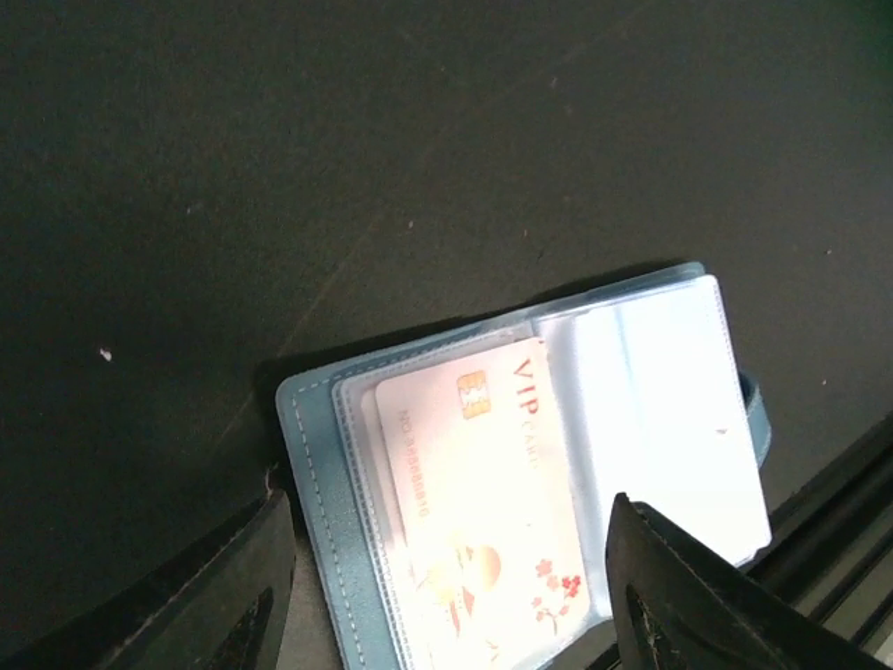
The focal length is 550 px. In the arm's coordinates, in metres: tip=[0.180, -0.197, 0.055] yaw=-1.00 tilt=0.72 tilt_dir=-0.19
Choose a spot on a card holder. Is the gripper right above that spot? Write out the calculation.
Card holder: pixel (352, 510)
Where the gripper would land: (368, 487)
Error right in the picture ≈ -0.004 m
Error up in the picture ≈ -0.006 m
Picture right, in the arm's axes = (cos(yaw), sin(yaw)) = (cos(-1.00), sin(-1.00)) = (0.540, -0.841)
Picture up, in the arm's axes = (-sin(yaw), cos(yaw)) = (0.841, 0.540)
Move = error right × picture right + error up × picture up = -0.004 × (0.540, -0.841) + (-0.006) × (0.841, 0.540) = (-0.007, 0.000) m
New position = tip + move = (0.180, -0.197) + (-0.007, 0.000) = (0.173, -0.197) m
Length of the move = √((-0.007)² + 0.000²) = 0.007 m
Lined up (within 0.02 m)? 0.007 < 0.02, so yes
